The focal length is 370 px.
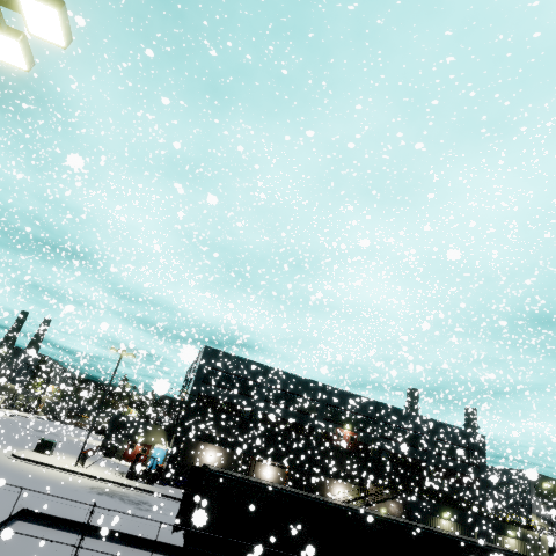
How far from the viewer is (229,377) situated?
149 feet

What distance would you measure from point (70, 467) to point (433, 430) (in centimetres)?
4402

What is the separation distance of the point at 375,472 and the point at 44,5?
5231cm

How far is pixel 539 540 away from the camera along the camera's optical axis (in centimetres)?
4170

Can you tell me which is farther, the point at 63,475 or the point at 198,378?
the point at 198,378

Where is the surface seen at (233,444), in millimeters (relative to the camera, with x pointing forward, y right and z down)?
(41475, -5169, 18755)

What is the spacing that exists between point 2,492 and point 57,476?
984cm

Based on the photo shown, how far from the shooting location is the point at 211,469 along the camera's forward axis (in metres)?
15.1

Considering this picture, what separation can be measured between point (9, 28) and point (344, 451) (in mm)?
46063

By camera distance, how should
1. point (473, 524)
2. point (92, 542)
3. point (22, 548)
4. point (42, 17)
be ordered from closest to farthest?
point (42, 17) → point (22, 548) → point (92, 542) → point (473, 524)

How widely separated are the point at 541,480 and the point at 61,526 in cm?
8596

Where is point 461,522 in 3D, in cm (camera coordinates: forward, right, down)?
(3975, 1885, 2546)

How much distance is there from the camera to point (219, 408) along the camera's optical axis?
4363cm

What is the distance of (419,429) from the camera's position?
50.9 metres

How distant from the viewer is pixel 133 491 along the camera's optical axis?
1105 inches

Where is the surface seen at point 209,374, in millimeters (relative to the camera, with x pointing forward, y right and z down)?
(44756, -8562, 11857)

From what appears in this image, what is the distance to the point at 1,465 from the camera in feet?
77.6

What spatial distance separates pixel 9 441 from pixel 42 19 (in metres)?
41.8

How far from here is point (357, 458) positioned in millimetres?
46486

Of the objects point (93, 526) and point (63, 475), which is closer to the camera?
point (93, 526)

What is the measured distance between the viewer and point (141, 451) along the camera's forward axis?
46.4 metres

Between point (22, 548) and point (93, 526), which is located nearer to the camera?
point (22, 548)

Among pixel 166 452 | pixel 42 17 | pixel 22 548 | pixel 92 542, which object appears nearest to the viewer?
pixel 42 17
